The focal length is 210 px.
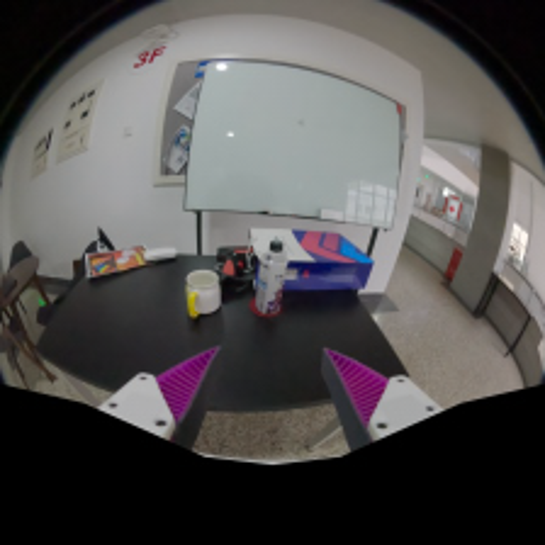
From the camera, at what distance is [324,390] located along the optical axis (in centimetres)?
36.5

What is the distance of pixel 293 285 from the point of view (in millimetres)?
672

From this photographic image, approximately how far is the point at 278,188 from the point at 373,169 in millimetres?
575

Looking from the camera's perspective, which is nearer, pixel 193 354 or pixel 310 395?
pixel 310 395

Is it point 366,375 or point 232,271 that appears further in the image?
point 232,271

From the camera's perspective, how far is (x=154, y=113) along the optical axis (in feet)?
3.209

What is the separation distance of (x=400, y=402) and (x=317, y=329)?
46.4cm

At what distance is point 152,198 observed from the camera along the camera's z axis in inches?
51.51

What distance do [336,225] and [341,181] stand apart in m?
0.583

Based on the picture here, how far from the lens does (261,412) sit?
1.087ft

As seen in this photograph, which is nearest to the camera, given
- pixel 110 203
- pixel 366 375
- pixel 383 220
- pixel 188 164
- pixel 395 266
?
pixel 366 375

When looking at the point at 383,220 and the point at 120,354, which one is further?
the point at 383,220

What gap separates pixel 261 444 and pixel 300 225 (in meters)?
1.459

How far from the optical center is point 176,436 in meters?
0.058

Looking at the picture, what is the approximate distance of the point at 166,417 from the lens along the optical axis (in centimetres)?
6.4

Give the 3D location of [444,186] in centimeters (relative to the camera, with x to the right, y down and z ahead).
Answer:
(371.8, -186.1, 314.6)

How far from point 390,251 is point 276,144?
59.97 inches

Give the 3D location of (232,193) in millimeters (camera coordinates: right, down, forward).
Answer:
(-200, -386, 989)

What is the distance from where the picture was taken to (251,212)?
104.2cm

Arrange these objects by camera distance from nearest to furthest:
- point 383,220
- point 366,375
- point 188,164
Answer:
point 366,375 < point 188,164 < point 383,220

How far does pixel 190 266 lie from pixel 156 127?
44.80 inches

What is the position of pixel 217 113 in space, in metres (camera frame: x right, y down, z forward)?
(-0.273, -0.786, 0.806)

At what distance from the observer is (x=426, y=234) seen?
3.657 m
